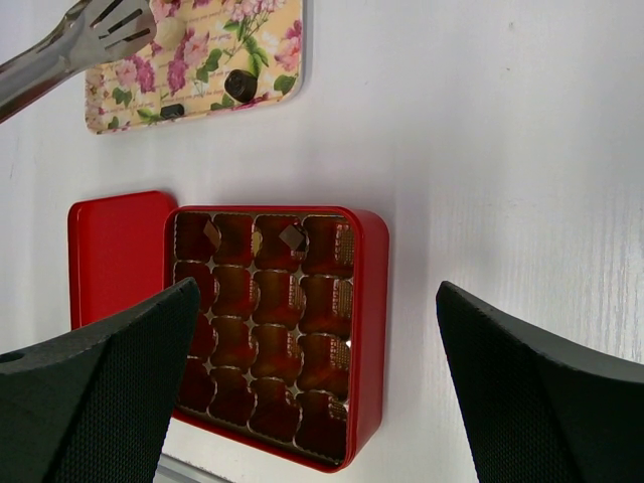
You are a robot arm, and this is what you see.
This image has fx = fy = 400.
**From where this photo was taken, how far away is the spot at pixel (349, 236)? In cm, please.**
I'd say 30.2 centimeters.

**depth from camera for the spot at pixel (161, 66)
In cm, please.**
41.3 centimeters or so.

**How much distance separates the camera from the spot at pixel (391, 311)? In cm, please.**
Its depth is about 30.3 centimeters.

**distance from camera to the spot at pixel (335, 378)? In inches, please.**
Roughly 11.7 inches from the viewpoint.

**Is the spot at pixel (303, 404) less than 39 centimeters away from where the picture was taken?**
Yep.

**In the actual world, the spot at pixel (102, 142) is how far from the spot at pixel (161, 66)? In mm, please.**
128 millimeters

